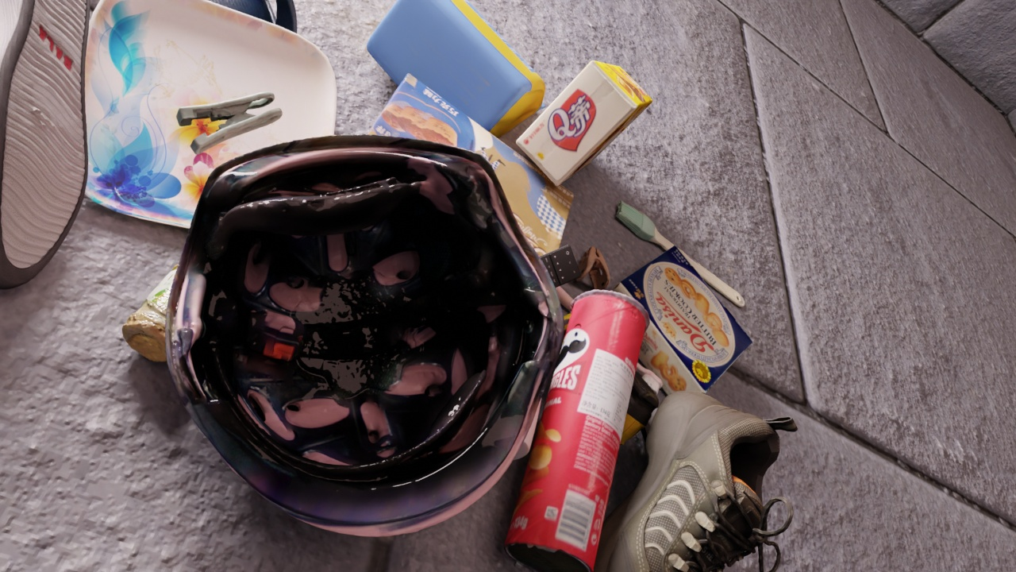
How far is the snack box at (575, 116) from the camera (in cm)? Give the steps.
Edge pixels: (535, 165), (629, 74)
Actual size across the view ≈ 14.1 cm
Apparent size = √((629 − 535)² + (165 − 74)²) = 131 px
Focal length ≈ 730 px
Distance = focal length × actual size / apparent size = 730 × 14.1 / 131 = 78.6 cm
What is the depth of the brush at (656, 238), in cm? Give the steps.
Edge pixels: (616, 205), (743, 307)
Actual size across the view ≈ 20.4 cm
Apparent size = √((743 − 616)² + (307 − 205)²) = 163 px
Distance = focal length × actual size / apparent size = 730 × 20.4 / 163 = 91.4 cm
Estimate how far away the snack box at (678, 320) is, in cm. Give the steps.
Edge pixels: (633, 272), (717, 381)
Actual size across the view ≈ 15.1 cm
Apparent size = √((717 − 633)² + (381 − 272)²) = 138 px
Distance = focal length × actual size / apparent size = 730 × 15.1 / 138 = 79.9 cm
